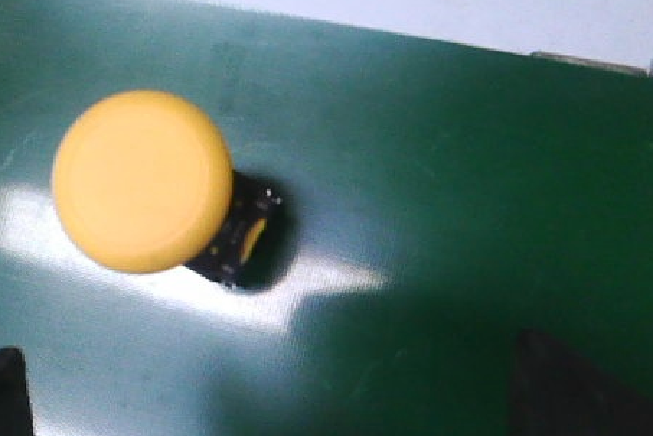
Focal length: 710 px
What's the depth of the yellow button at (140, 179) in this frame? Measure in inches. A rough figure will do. 6 inches or so.
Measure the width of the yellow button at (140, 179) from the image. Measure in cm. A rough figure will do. About 4 centimeters, judging by the image.
